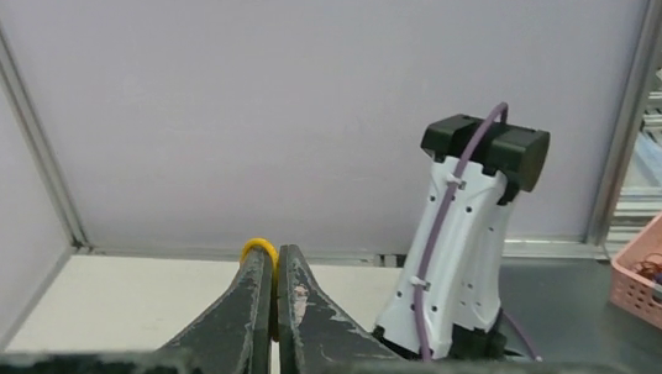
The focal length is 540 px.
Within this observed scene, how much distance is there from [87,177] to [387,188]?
590mm

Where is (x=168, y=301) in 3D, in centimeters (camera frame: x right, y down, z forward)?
(-29.3, 20.6, 93.5)

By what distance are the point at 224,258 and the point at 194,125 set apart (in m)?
0.275

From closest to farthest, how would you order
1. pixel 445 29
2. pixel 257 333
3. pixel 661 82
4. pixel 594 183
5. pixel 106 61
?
pixel 257 333
pixel 445 29
pixel 106 61
pixel 594 183
pixel 661 82

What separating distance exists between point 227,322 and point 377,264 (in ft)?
3.098

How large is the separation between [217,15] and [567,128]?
1.919 ft

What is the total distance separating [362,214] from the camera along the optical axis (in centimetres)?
101.8

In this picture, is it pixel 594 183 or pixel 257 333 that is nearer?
pixel 257 333

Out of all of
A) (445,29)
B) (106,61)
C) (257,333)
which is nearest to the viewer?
(257,333)

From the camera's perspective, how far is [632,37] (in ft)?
2.619

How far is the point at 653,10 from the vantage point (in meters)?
0.764

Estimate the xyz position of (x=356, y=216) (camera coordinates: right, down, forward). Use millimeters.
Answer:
(45, 56, 1024)

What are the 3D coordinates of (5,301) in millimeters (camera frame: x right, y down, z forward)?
(-586, 207, 906)

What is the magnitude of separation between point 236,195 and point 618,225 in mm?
717

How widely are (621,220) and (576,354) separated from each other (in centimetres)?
35.6

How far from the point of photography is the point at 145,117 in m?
0.938

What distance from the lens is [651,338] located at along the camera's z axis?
2.704 ft

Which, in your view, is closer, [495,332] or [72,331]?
[495,332]

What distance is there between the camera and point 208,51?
857 mm

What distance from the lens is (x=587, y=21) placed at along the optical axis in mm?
791

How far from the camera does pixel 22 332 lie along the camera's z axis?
0.888 metres

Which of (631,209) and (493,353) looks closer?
(493,353)

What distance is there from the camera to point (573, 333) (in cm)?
83.6
